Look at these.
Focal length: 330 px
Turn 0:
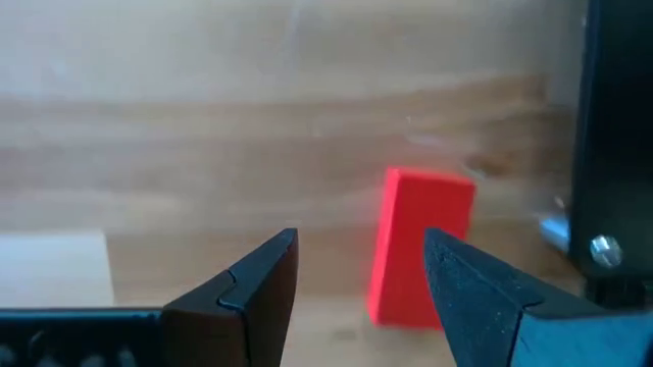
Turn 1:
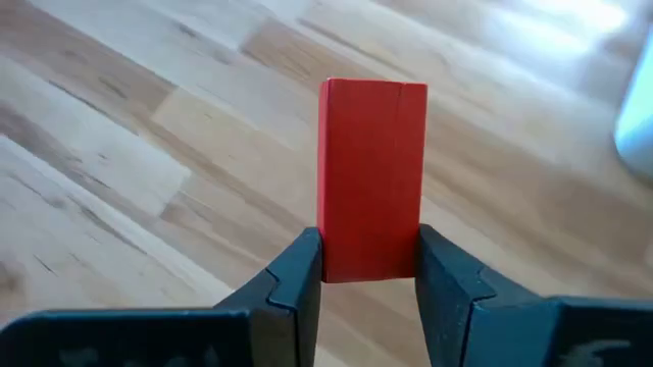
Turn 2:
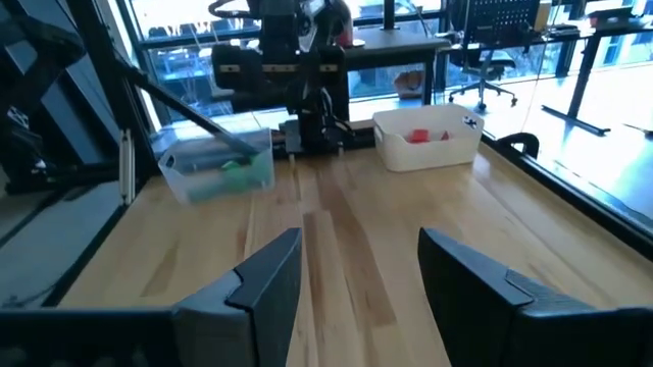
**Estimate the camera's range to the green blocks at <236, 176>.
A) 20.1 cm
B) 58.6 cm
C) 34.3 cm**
B

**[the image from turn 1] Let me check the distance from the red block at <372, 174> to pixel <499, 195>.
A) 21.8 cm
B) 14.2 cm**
B

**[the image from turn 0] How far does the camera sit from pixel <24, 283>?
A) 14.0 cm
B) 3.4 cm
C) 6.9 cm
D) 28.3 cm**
A

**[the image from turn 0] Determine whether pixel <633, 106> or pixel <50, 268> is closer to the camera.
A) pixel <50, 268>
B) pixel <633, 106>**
B

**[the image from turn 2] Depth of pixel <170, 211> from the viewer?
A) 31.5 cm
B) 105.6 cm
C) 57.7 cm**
C

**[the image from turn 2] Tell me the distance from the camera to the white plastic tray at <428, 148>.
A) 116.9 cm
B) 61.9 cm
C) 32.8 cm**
B

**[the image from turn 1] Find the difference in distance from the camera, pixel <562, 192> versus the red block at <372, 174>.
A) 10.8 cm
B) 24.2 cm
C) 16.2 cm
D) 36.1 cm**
A

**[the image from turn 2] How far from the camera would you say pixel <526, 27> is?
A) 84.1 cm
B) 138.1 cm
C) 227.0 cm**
C

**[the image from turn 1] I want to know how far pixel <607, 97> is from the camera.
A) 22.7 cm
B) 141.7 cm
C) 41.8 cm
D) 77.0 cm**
A

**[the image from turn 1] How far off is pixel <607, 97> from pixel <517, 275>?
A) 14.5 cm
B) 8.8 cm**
A

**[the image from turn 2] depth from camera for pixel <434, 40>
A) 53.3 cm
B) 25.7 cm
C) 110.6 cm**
C

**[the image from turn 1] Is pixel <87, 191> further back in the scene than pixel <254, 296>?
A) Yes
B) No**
A

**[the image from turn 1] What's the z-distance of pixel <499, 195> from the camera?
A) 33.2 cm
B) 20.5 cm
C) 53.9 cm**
B

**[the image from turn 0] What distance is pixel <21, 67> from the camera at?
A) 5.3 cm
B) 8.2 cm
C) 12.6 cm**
C

